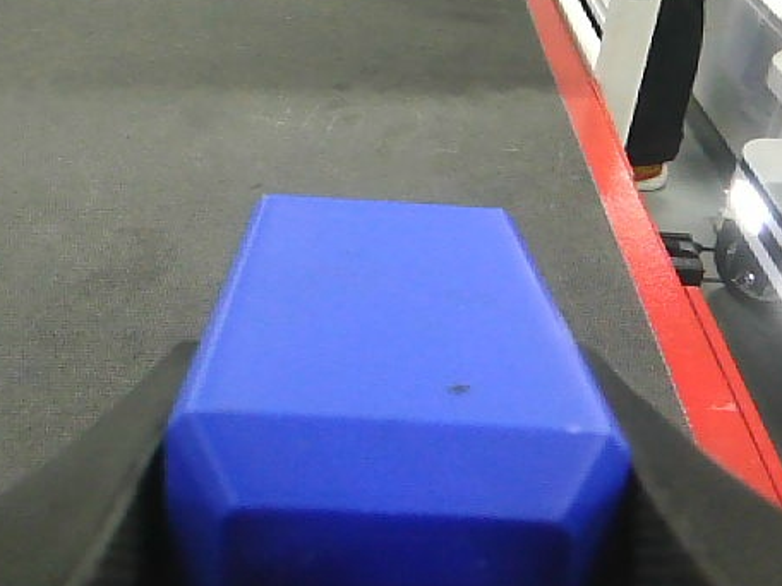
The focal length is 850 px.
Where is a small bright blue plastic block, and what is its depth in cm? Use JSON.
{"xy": [379, 309], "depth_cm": 10.6}
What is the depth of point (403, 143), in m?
0.617
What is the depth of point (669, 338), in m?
0.463
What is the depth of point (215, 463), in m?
0.084
